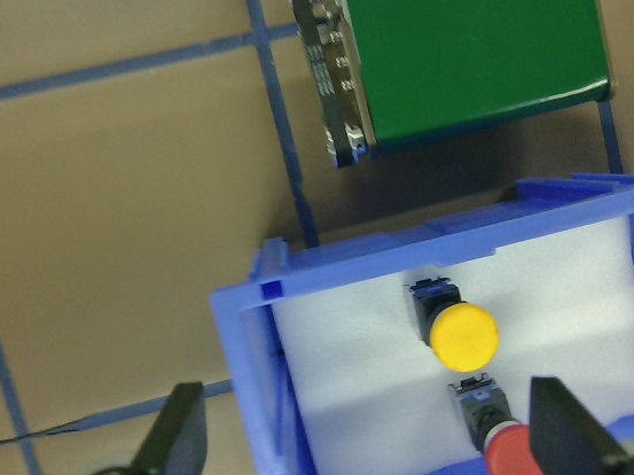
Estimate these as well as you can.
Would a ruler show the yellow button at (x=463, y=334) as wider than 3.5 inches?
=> no
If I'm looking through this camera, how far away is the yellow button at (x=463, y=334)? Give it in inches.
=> 11.6 inches
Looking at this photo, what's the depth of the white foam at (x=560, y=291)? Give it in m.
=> 0.379 meters
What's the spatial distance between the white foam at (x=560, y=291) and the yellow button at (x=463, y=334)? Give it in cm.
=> 12.4 centimeters
